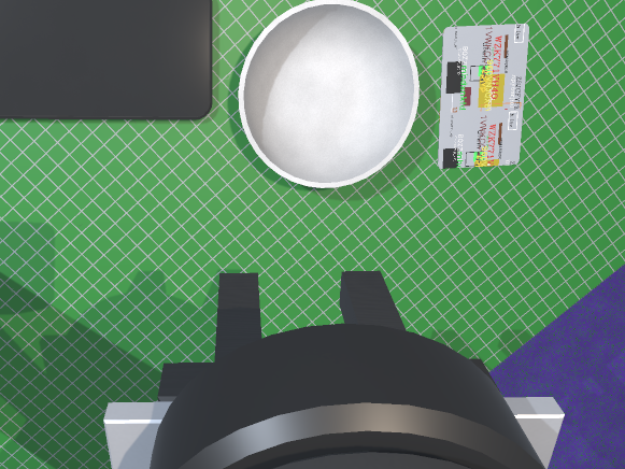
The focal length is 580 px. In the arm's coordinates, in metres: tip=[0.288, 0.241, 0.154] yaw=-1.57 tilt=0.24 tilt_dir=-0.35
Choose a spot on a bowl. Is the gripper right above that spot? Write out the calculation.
Bowl: at (328, 93)
Going straight down, the gripper lands at: (243, 192)
Gap right in the picture ≈ 0.053 m
Gap up in the picture ≈ 0.060 m
Picture right, in the arm's axes = (cos(yaw), sin(yaw)) = (cos(-1.57), sin(-1.57)) = (0.001, -1.000)
Picture up, in the arm's axes = (-sin(yaw), cos(yaw)) = (1.000, 0.001)
Move = gap right × picture right + gap up × picture up = 0.053 × (0.001, -1.000) + 0.060 × (1.000, 0.001) = (0.060, -0.053) m
Target = tip + move = (0.288, 0.241) + (0.060, -0.053) = (0.348, 0.188) m
Length of the move = √(0.060² + (-0.053)²) = 0.080 m
Lined up (within 0.02 m)? 0.080 ≥ 0.02, so no
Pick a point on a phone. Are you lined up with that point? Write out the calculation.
Phone: at (74, 55)
Going straight down, the gripper lands at: (243, 192)
Gap right in the picture ≈ -0.096 m
Gap up in the picture ≈ 0.084 m
Picture right, in the arm's axes = (cos(yaw), sin(yaw)) = (cos(-1.57), sin(-1.57)) = (0.001, -1.000)
Picture up, in the arm's axes = (-sin(yaw), cos(yaw)) = (1.000, 0.001)
Move = gap right × picture right + gap up × picture up = -0.096 × (0.001, -1.000) + 0.084 × (1.000, 0.001) = (0.084, 0.096) m
Target = tip + move = (0.288, 0.241) + (0.084, 0.096) = (0.372, 0.337) m
Length of the move = √(0.084² + 0.096²) = 0.128 m
Lined up (within 0.02 m)? 0.128 ≥ 0.02, so no
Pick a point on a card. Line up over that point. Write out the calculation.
Card: at (482, 95)
Going straight down, the gripper lands at: (243, 192)
Gap right in the picture ≈ 0.152 m
Gap up in the picture ≈ 0.056 m
Picture right, in the arm's axes = (cos(yaw), sin(yaw)) = (cos(-1.57), sin(-1.57)) = (0.001, -1.000)
Picture up, in the arm's axes = (-sin(yaw), cos(yaw)) = (1.000, 0.001)
Move = gap right × picture right + gap up × picture up = 0.152 × (0.001, -1.000) + 0.056 × (1.000, 0.001) = (0.056, -0.152) m
Target = tip + move = (0.288, 0.241) + (0.056, -0.152) = (0.344, 0.089) m
Length of the move = √(0.056² + (-0.152)²) = 0.162 m
Lined up already (within 0.02 m)? 0.162 ≥ 0.02, so no
